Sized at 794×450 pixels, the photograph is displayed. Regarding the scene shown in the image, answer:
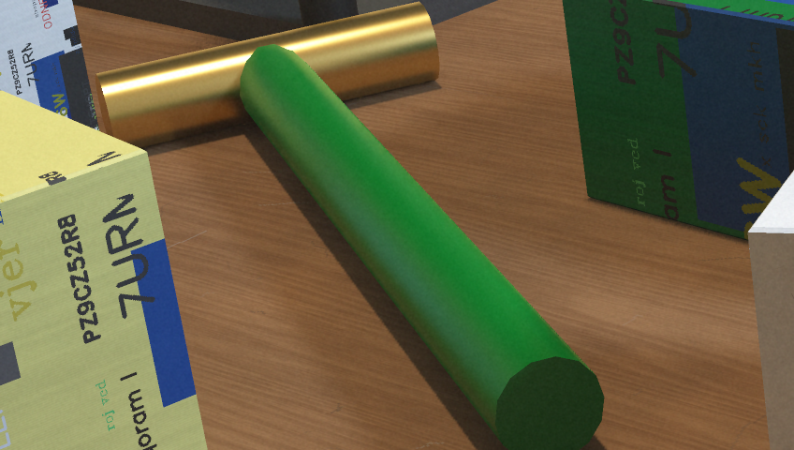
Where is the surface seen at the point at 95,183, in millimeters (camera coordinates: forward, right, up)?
(490, -65, 9)

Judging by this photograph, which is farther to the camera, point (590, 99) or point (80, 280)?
point (590, 99)

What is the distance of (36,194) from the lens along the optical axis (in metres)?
0.48

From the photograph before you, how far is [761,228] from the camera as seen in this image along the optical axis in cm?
43.0

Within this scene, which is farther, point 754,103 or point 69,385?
point 754,103

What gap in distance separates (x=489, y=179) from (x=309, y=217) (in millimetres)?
54

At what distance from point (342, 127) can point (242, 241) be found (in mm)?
43

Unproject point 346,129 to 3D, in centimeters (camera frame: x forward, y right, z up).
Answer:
(64.9, -1.4, 2.7)

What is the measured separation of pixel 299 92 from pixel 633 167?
0.12 metres

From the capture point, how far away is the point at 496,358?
49.5 cm

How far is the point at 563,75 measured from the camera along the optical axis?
74.8cm

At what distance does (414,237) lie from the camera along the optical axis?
0.56 meters

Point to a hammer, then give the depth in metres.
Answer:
[374, 202], 0.595 metres

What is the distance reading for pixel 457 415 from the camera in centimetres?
52.5

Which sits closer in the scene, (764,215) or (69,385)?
(764,215)

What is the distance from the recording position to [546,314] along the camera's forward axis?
571mm

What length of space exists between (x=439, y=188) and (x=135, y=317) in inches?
7.11

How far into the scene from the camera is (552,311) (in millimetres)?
572
